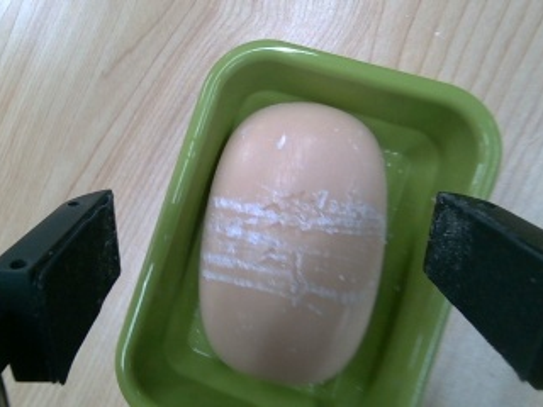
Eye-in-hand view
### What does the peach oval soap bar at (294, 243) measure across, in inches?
Around 2.3 in, I'd say.

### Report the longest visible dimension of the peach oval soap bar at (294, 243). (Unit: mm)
Estimated 93 mm.

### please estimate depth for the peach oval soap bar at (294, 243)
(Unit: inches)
It's 4.5 in away.

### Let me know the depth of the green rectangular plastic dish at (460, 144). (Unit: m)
Depth: 0.118 m.

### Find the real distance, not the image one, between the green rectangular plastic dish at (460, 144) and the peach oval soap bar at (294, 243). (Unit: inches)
It comes to 2.5 in.

